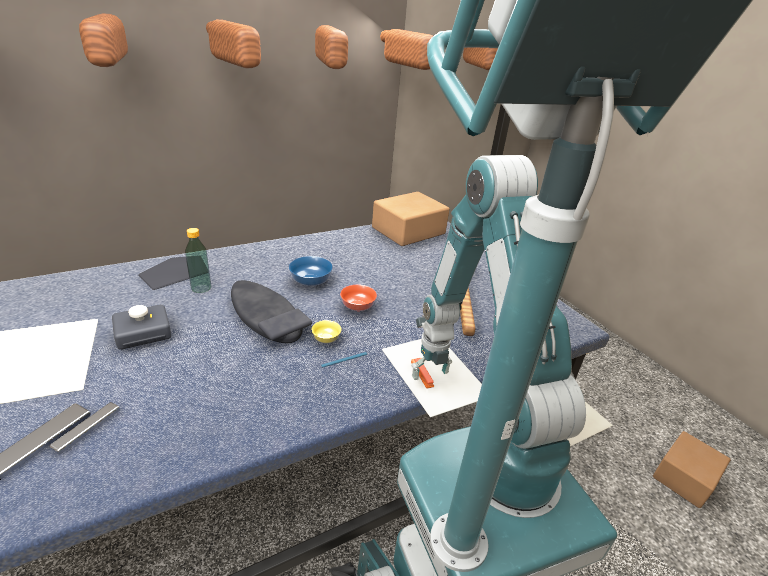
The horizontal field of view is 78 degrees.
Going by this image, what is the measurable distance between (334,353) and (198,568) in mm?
841

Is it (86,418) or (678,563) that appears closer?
(86,418)

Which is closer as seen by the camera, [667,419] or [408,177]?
[667,419]

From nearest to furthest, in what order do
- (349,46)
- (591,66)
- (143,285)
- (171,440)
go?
1. (591,66)
2. (171,440)
3. (143,285)
4. (349,46)

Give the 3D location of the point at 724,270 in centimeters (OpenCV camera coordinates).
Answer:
(153.0, -7.9, 211.6)

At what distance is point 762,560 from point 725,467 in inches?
12.12

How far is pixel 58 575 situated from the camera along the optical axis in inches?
55.32

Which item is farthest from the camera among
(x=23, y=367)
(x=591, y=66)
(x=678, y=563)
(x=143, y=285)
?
(x=678, y=563)

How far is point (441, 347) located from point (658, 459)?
1.447 metres

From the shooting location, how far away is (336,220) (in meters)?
2.548

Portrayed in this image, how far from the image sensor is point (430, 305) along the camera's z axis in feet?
3.403

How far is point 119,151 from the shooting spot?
1891 millimetres

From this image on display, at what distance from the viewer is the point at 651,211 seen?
2.359 m

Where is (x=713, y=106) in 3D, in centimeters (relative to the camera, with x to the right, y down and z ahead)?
(141.7, -78.1, 202.6)

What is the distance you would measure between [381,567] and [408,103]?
2064mm

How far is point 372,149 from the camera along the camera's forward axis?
243.3 cm

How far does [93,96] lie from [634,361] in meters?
2.747

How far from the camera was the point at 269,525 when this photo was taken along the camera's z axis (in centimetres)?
158.5

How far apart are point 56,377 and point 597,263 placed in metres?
2.575

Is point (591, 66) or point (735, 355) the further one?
point (735, 355)

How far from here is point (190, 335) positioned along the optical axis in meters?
1.273

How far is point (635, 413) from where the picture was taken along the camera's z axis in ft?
7.105

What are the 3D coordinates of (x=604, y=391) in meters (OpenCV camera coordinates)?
(1.064, 0.500, 2.274)
